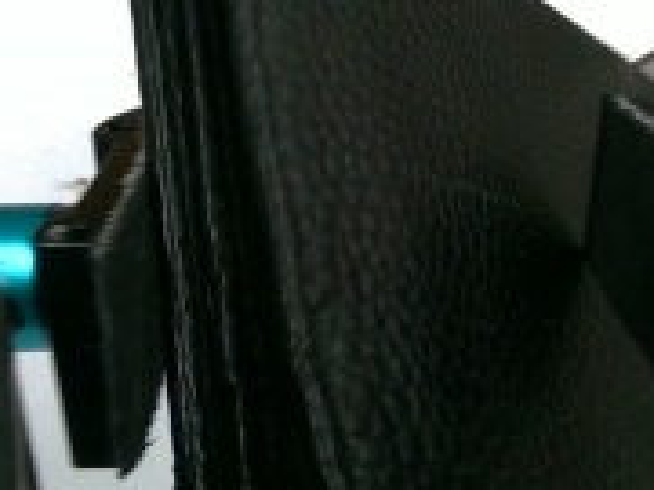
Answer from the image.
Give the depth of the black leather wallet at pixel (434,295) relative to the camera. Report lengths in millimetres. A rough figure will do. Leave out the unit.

90

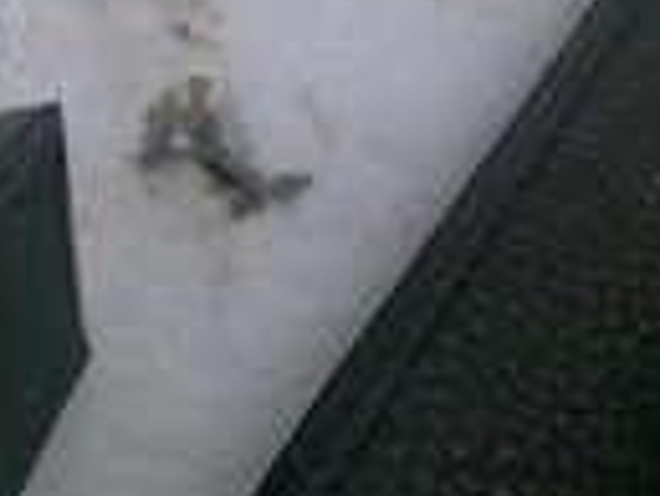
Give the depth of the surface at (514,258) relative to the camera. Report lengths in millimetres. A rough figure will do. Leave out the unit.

94

